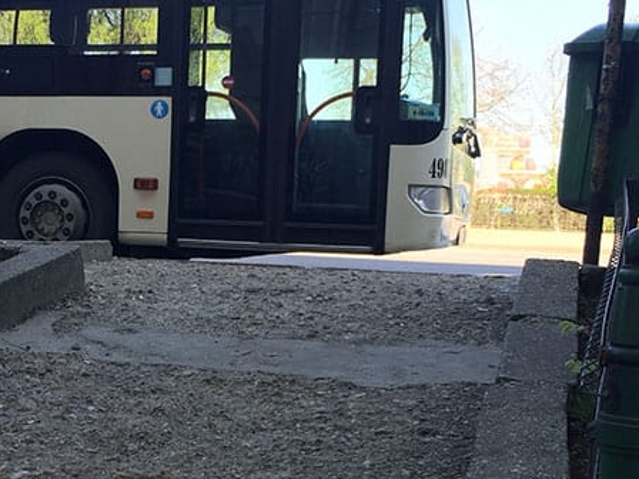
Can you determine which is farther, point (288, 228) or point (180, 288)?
point (288, 228)

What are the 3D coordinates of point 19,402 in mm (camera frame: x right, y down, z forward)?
(-1364, 742, 5106)

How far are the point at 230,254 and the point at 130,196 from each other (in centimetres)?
156

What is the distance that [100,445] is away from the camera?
462 cm

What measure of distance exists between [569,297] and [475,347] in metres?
0.57

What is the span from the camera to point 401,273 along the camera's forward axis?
930cm

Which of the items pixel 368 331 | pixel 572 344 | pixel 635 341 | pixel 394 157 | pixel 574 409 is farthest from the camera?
pixel 394 157

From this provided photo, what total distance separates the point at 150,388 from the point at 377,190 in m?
4.61

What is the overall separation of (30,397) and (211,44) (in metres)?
5.32

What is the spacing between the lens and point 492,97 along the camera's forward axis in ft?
157

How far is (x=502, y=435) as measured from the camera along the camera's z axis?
3993 millimetres

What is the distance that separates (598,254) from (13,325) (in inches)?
175

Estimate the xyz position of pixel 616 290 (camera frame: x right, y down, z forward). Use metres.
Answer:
(0.69, 0.12, 2.80)

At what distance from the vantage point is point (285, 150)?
386 inches

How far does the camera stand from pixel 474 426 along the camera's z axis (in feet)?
15.7

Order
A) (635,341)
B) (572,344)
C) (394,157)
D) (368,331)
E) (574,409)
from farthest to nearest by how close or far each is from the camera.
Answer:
(394,157) > (368,331) > (572,344) > (574,409) > (635,341)

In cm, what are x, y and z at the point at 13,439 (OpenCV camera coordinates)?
(-127, 83, 465)

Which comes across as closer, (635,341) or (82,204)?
(635,341)

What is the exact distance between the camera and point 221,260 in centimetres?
1009

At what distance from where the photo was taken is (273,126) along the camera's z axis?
32.3 ft

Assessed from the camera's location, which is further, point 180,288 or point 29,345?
point 180,288

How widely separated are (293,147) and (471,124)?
1.94 m

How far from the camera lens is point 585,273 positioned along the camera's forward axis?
713cm
